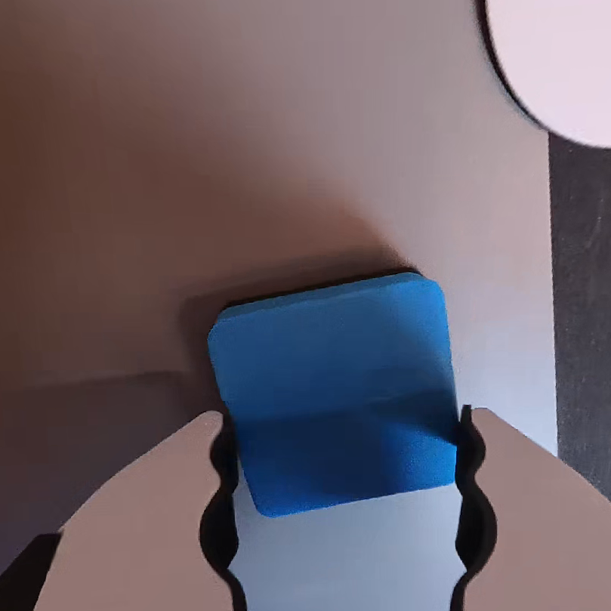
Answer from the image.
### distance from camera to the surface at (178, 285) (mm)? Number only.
147

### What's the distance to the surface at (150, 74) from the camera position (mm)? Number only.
139

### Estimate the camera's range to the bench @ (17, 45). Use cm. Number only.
13.7

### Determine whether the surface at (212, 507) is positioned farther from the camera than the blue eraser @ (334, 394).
No.

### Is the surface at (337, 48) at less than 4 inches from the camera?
No.

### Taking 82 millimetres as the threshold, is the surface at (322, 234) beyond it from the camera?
Yes.

